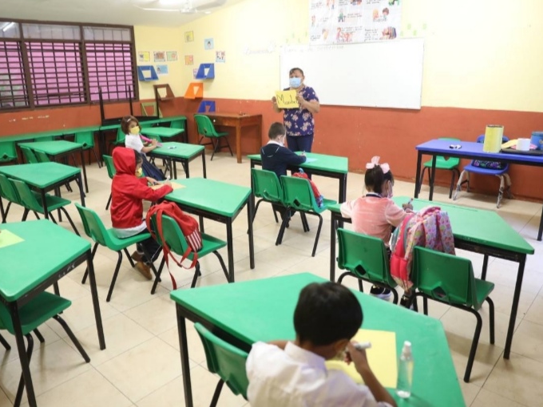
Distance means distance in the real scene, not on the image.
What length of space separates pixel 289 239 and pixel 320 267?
70cm

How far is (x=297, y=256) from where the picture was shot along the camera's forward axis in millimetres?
3890

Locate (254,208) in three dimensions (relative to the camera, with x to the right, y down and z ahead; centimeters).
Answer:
(-16, 5, 417)

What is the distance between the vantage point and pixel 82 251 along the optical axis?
7.49 ft

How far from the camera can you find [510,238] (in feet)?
7.88

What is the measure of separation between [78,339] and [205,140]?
21.6ft

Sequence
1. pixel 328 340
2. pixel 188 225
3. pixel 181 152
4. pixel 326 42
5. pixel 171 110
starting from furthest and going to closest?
pixel 171 110 → pixel 326 42 → pixel 181 152 → pixel 188 225 → pixel 328 340

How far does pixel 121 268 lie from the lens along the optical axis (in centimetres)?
367

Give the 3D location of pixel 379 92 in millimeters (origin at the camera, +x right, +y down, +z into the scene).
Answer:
(1520, -1567, 6226)

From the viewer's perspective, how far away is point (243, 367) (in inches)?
55.2

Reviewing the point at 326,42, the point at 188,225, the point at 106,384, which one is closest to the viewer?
the point at 106,384

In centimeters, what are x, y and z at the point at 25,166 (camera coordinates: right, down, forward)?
(-257, -39, 450)

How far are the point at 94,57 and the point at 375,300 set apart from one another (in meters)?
7.63

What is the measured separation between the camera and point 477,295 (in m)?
2.34

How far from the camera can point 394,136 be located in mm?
6280

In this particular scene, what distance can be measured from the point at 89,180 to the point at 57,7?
2621 mm

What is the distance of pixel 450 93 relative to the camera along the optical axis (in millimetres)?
5640

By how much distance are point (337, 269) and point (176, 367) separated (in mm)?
1681

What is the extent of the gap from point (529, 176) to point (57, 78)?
23.8 ft

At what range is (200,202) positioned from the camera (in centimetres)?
323

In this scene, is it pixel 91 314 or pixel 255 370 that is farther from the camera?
pixel 91 314

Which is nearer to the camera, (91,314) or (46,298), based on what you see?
(46,298)

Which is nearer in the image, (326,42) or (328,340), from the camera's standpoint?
(328,340)
